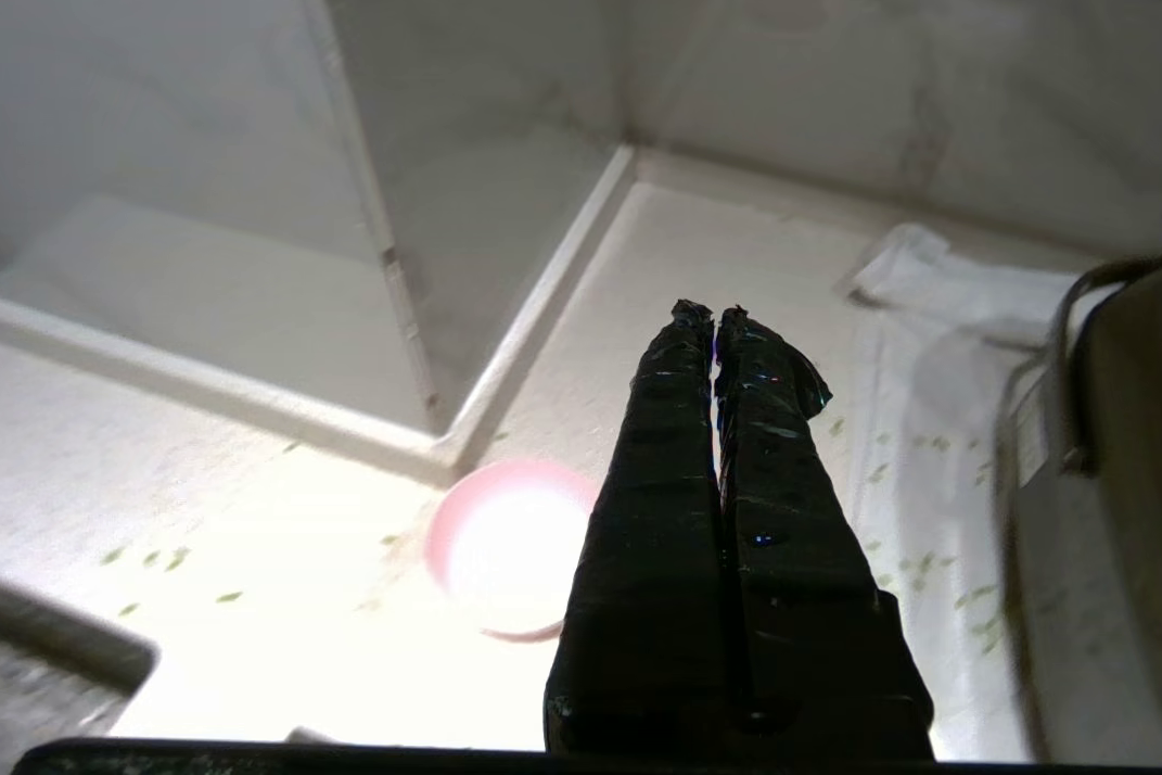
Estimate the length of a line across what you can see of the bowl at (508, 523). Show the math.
True span ~ 11.2 cm
Edges: (479, 628), (526, 459)
Apparent span = sqrt((526 - 479)**2 + (628 - 459)**2) = 175 px
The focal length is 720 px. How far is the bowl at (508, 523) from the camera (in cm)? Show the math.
Distance = focal length * true span / apparent span = 720 * 11.2 / 175 = 46.1 cm
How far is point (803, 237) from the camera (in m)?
0.72
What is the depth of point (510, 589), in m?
0.47
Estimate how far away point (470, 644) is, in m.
0.45
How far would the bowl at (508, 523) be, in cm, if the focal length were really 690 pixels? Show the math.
Distance = focal length * true span / apparent span = 690 * 11.2 / 175 = 44.2 cm
